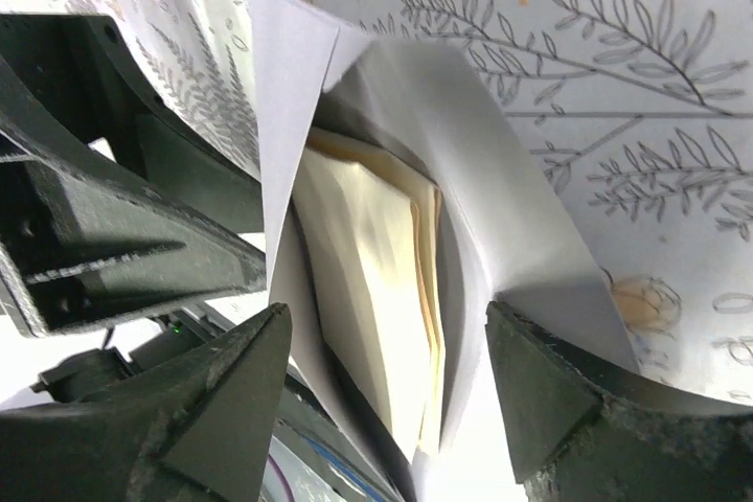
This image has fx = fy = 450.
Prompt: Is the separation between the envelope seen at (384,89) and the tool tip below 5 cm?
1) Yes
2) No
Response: 2) No

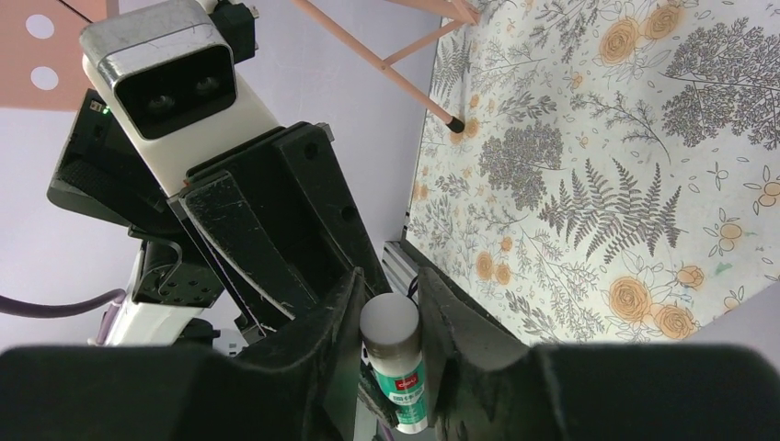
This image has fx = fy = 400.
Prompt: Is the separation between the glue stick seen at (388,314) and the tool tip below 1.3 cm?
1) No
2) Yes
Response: 1) No

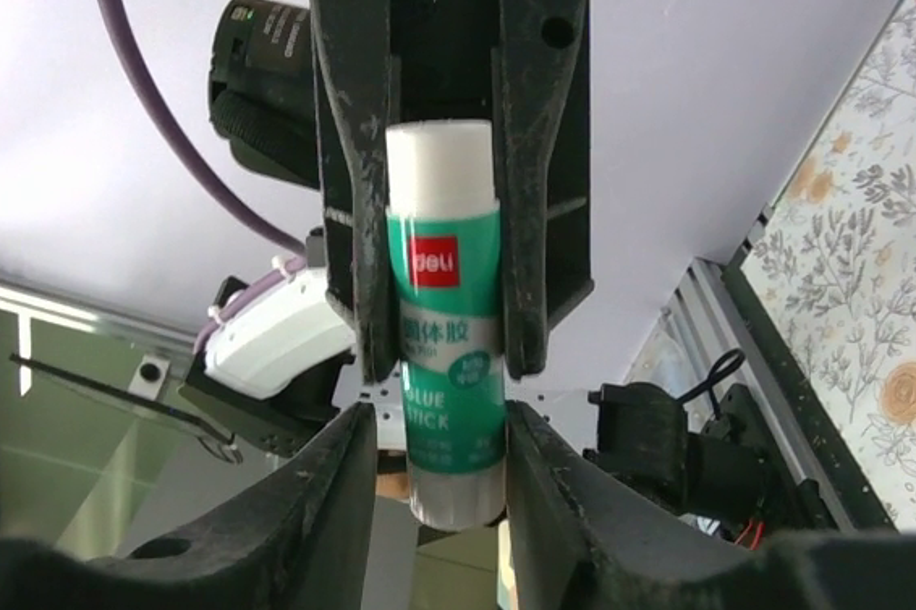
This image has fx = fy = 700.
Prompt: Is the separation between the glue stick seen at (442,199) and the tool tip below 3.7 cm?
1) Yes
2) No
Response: 2) No

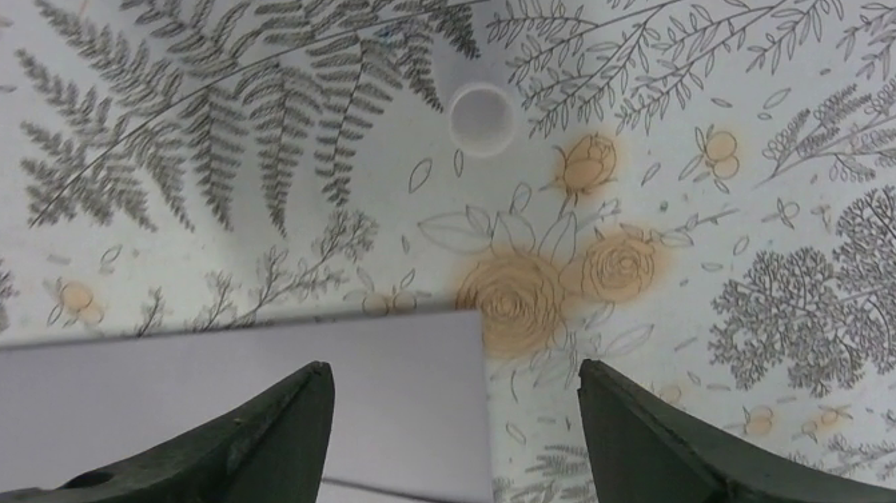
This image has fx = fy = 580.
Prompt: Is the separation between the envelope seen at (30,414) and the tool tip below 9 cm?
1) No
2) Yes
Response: 1) No

